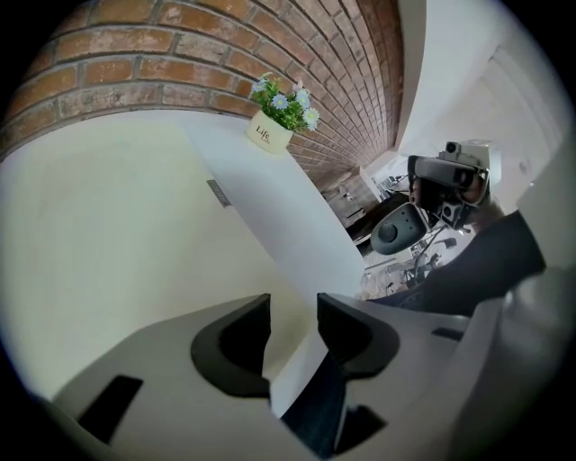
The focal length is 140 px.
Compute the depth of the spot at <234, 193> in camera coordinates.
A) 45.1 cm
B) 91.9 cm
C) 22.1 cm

C)

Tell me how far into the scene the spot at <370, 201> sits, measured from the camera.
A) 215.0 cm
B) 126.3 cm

B)

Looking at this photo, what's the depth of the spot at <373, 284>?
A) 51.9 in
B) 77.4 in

B)

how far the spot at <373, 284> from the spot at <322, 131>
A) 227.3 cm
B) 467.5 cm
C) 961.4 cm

A)

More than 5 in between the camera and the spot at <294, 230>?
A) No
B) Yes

B)

